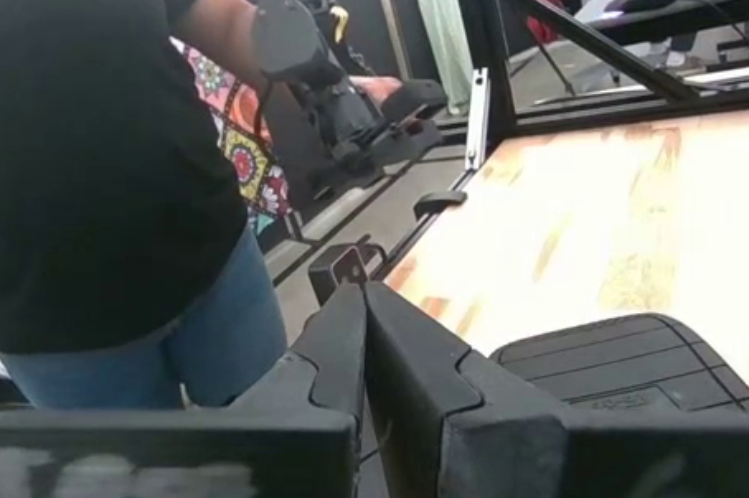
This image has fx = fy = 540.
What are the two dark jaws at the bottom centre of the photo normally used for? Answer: Gripping and picking up objects
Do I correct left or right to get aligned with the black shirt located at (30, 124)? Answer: left
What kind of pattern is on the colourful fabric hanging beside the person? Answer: Patchwork of floral, medallion-like designs
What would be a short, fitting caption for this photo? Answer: Gripper beside a person and wooden tabletop
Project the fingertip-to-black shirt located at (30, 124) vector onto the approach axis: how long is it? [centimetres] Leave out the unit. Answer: 35.7
